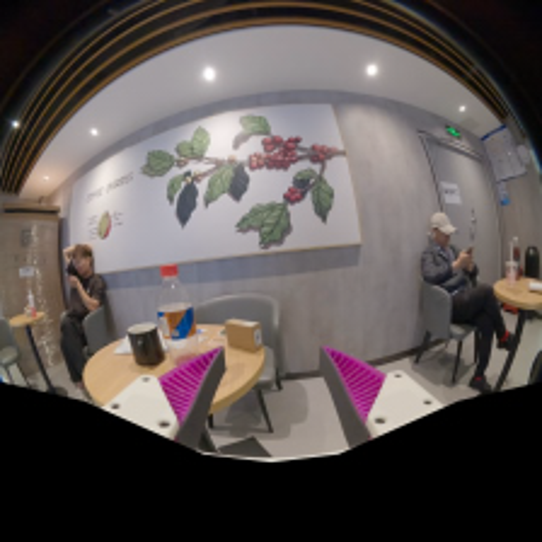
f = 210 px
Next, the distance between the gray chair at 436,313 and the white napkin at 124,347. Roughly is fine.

I get 176 cm.

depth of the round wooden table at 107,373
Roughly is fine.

Roughly 36 cm from the viewpoint.

